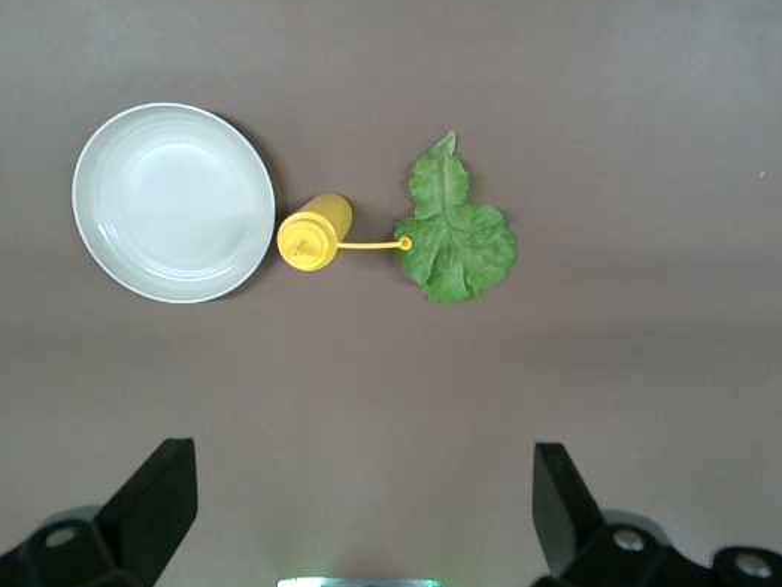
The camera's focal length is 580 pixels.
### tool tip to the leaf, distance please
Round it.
17 inches.

